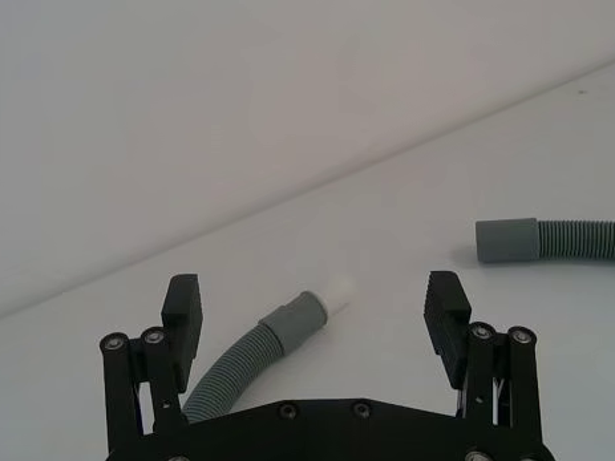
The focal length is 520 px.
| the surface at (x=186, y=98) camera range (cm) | 40 |
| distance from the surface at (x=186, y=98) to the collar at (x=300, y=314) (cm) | 20 |
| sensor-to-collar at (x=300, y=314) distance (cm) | 30 |
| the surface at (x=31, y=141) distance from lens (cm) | 35 |
